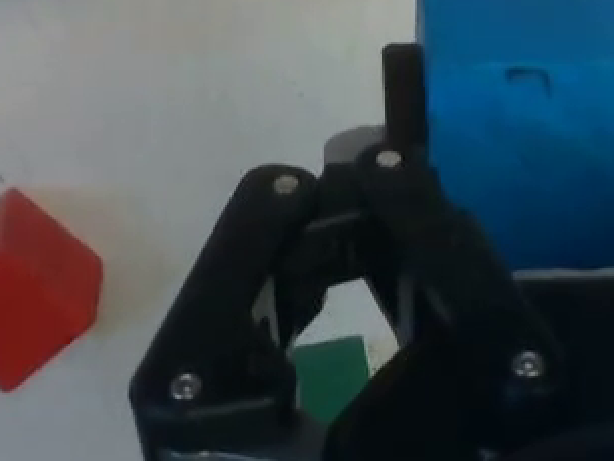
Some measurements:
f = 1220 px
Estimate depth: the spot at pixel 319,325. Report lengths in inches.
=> 21.6 inches
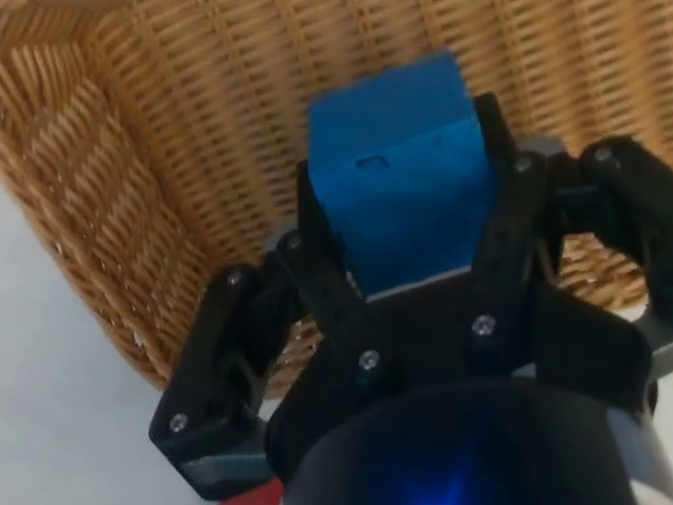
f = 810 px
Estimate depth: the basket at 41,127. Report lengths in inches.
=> 11.3 inches
